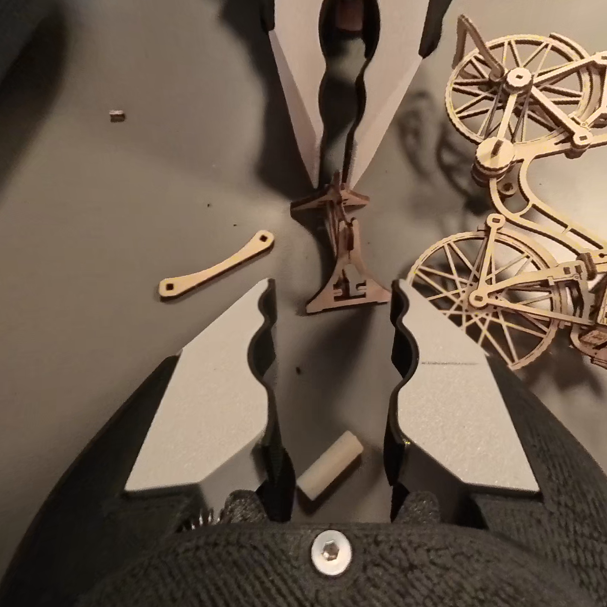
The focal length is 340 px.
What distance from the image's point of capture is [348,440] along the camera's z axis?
132 millimetres

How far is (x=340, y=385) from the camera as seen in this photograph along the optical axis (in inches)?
5.73

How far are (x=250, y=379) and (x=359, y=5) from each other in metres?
0.209

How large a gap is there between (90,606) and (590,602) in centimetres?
6.8

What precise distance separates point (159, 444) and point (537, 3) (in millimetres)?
356

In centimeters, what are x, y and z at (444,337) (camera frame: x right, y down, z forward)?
(4.1, 1.0, 9.6)

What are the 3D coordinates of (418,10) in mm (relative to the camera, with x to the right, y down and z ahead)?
(48, -120, 141)

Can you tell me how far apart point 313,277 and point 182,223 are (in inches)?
2.71

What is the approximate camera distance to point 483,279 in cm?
14.5

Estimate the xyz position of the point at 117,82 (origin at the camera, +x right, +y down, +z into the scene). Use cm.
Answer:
(-10.2, -12.3, 20.7)

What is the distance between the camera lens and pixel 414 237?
0.171m

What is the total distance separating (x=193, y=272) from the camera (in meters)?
0.165

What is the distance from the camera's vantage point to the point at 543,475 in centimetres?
5.9

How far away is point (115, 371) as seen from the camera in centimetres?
14.9

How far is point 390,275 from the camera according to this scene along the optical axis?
16.4 centimetres

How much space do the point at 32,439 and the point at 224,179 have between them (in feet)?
0.455

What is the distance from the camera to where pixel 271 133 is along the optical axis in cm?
19.5
